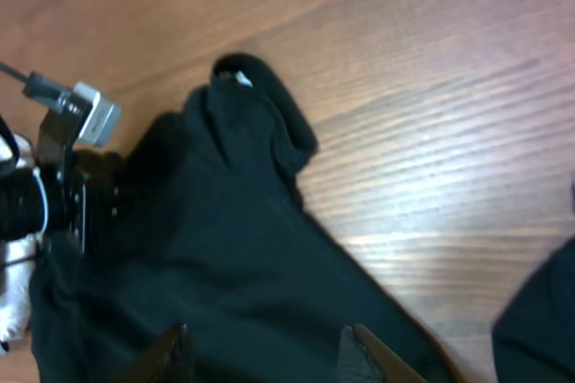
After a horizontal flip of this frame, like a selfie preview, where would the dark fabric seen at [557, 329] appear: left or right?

left

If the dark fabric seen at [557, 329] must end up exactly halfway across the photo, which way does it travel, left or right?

left

